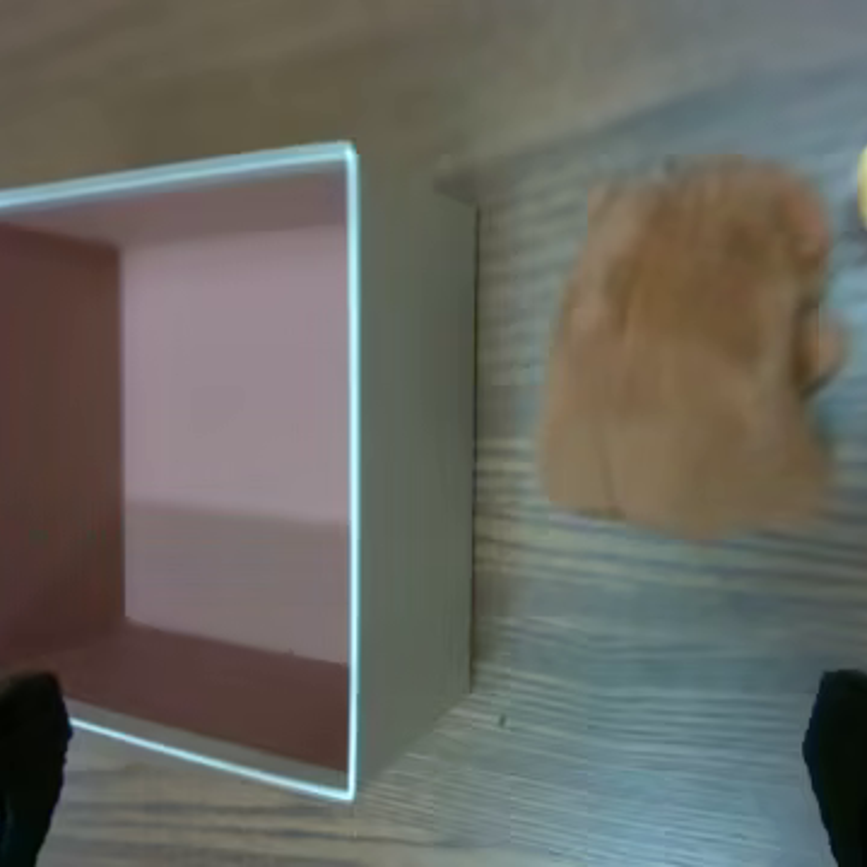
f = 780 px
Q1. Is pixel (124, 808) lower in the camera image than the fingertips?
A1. Yes.

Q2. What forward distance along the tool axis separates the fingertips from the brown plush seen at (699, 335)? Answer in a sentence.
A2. That'd be 11.6 cm.

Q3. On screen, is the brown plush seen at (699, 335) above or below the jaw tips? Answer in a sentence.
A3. In the image, the brown plush seen at (699, 335) is above the jaw tips.

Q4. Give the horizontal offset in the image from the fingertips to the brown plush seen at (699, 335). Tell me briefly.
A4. About 6.8 cm to the right.

